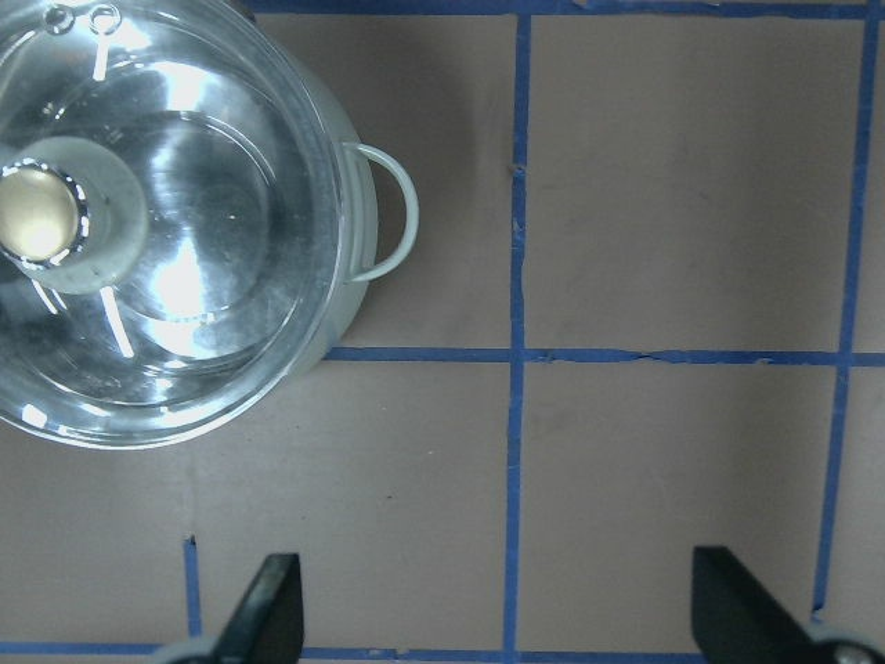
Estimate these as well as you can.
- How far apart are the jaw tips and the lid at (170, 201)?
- Approximately 315 millimeters.
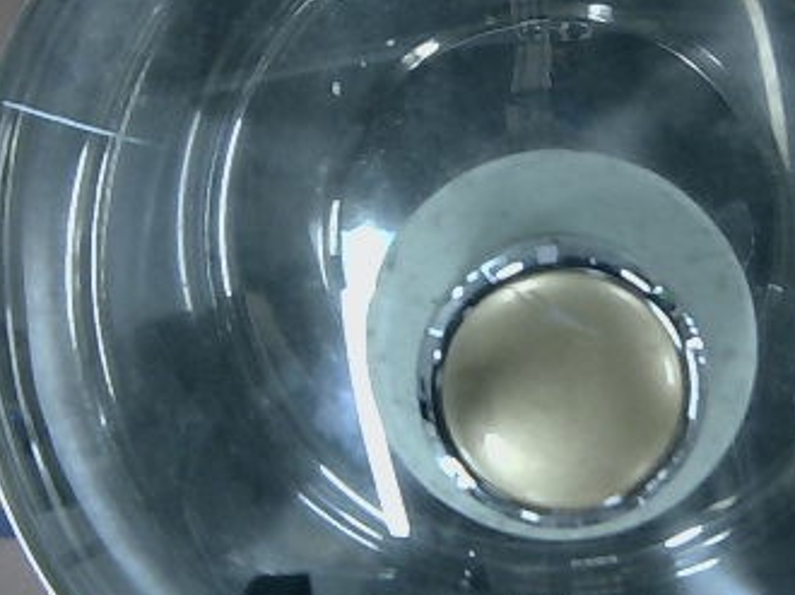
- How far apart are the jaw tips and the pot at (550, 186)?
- Approximately 68 millimeters.
